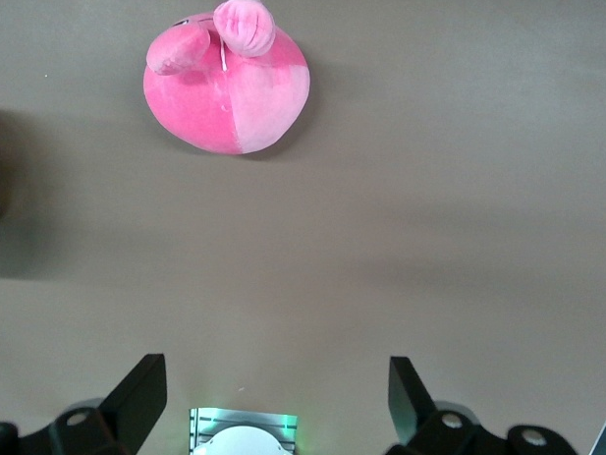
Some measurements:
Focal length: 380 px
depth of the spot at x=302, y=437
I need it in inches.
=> about 27.7 inches
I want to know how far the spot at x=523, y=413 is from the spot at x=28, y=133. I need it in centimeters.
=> about 93.3 centimeters
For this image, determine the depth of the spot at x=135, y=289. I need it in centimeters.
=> about 60.5 centimeters
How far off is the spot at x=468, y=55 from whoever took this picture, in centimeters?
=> about 50.0 centimeters
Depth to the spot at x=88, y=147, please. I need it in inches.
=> about 21.0 inches
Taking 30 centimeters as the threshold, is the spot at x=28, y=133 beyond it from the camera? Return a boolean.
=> true
